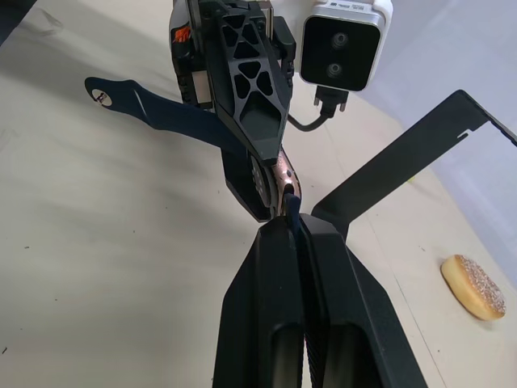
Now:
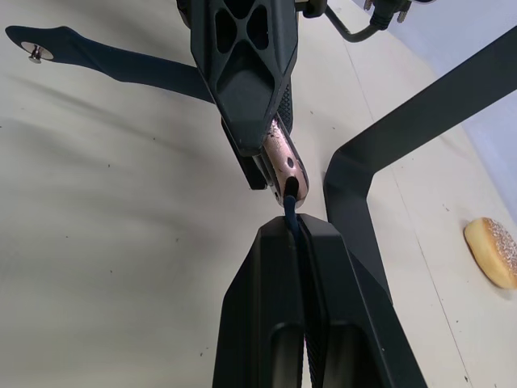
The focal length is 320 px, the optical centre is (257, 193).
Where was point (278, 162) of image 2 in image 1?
moved
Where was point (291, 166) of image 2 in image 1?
moved
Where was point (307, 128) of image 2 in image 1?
hidden
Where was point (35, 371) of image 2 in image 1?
out of view
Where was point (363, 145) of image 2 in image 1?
[336, 199]
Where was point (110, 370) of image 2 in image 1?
out of view
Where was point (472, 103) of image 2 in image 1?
[415, 162]
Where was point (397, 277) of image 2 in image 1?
hidden
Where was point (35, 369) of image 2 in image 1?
out of view
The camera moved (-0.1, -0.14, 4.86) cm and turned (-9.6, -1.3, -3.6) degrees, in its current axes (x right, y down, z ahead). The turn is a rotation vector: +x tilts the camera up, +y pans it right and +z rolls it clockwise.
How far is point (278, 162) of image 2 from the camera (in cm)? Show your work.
Match in image 1: it moved, so can't triangulate
Depth by eye ≈ 9.4 cm
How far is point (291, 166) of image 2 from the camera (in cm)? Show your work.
Match in image 1: it moved, so can't triangulate
Depth by eye ≈ 9.5 cm
